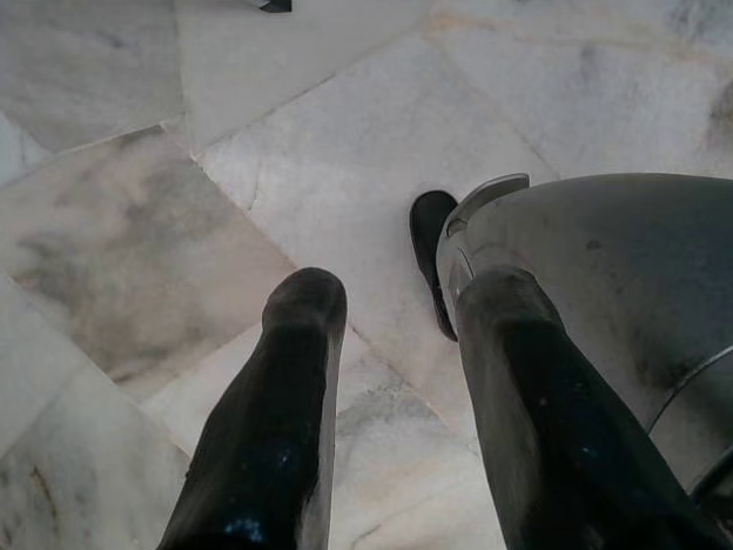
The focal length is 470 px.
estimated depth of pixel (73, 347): 24.4 inches.
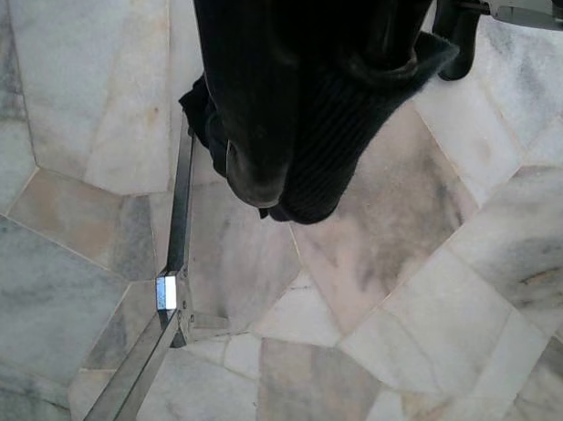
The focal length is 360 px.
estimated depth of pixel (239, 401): 28.4 inches.
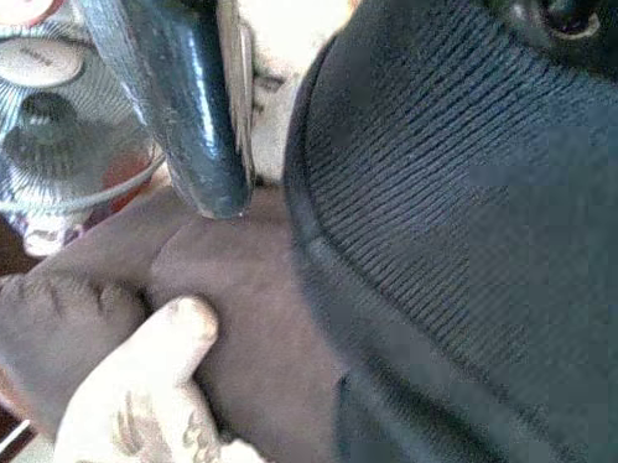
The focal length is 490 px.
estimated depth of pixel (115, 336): 27.0 inches.
